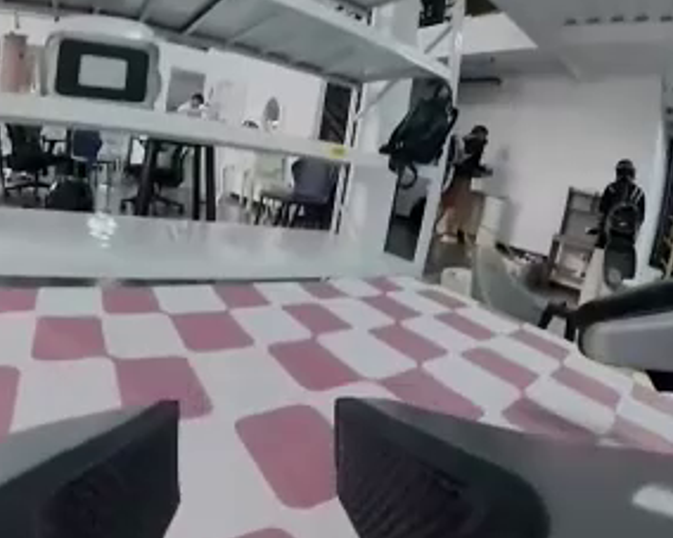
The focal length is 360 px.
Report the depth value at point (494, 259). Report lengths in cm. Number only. 122.4
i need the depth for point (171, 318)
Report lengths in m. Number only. 0.355
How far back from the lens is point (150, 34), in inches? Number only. 29.0
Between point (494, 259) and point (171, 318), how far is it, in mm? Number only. 1130
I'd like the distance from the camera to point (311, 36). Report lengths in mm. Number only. 1139
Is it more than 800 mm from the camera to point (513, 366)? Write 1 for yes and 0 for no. 0
